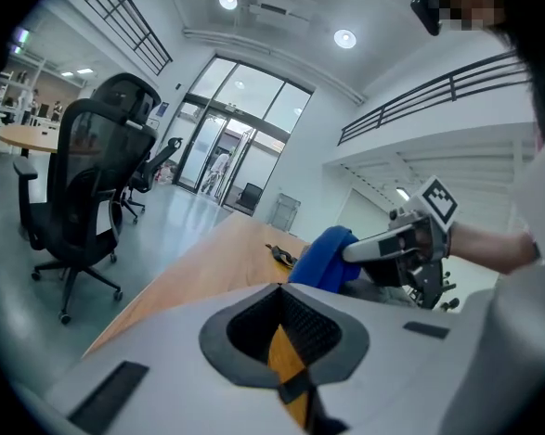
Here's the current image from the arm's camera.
Find the distance between the cloth at x=319, y=260 and the camera. Tell me briefly.
The depth is 17 cm.
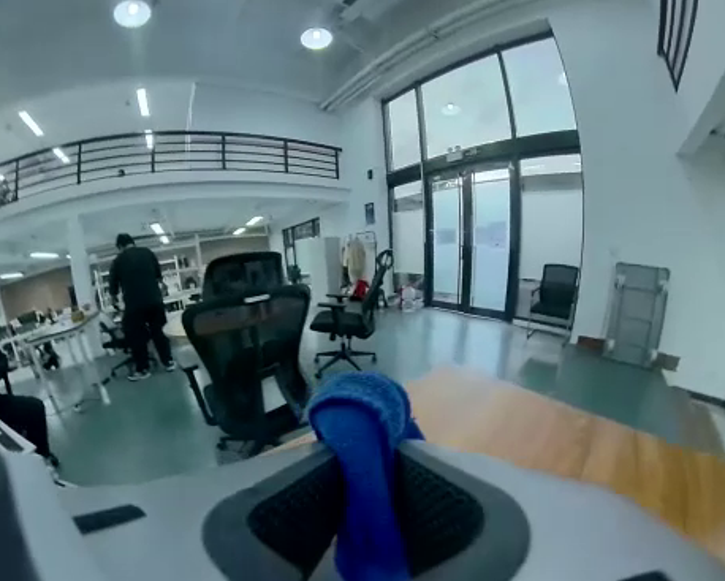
Find the distance between the spot at pixel x=477, y=200 and the camera. Tell me briefly.
The depth is 368 cm.
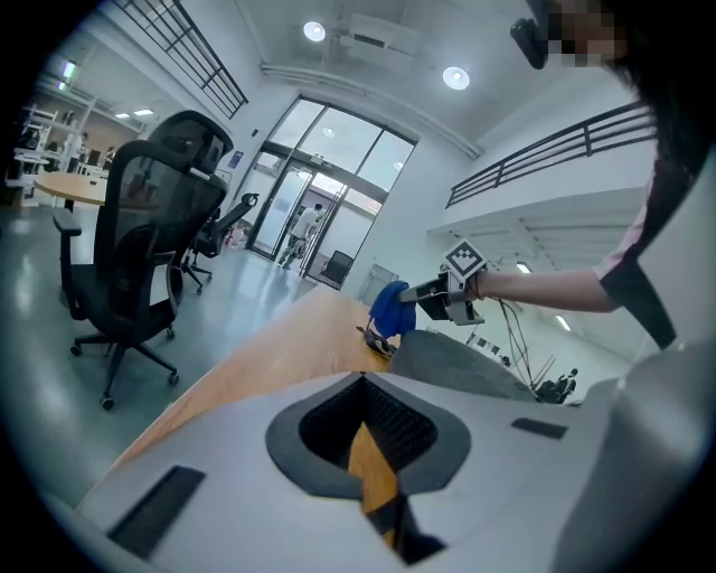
Find the distance between the cloth at x=389, y=309 and the camera. Tell me briefly.
The depth is 37 cm.
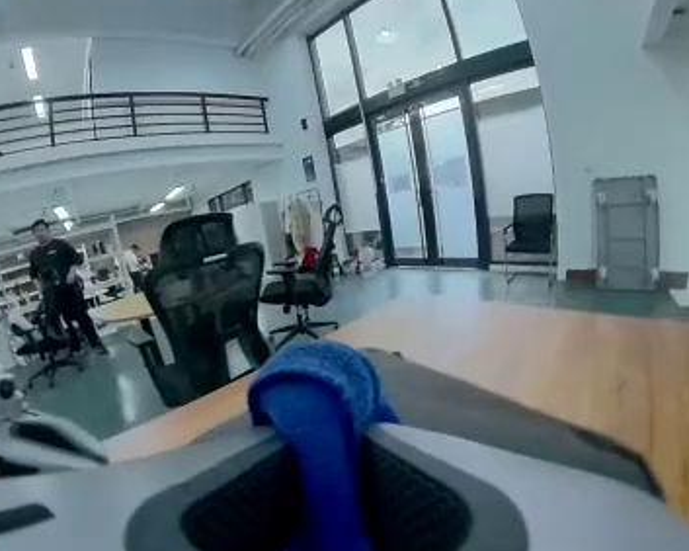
Find the distance between the spot at pixel x=110, y=362 and the camera. Tell me briefly.
The depth is 260 cm.
